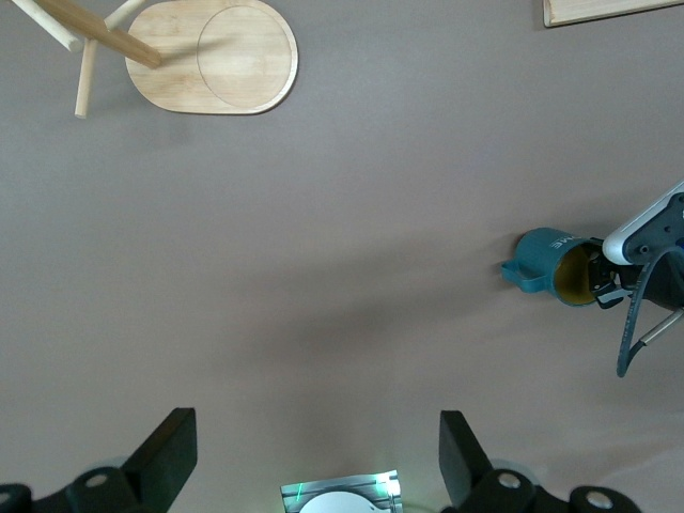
(1) How much further from the lens than point (x=390, y=50) is point (x=634, y=359)?
Solution: 103 mm.
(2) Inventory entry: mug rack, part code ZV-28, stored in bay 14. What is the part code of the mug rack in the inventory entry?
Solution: ZV-28
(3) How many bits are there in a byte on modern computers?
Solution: Eight bits
(4) Depth order question: does the teal cup @ (x=557, y=268) come after point (x=184, y=187) going away from the camera? Yes or no?
Solution: No.
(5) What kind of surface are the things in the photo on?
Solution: A plain grey surface
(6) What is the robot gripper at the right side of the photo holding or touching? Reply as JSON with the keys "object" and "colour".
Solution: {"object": "mug", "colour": "teal"}
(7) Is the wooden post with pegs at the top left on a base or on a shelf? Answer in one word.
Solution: Base
(8) Range to point (x=80, y=169)?
Solution: 560 mm.
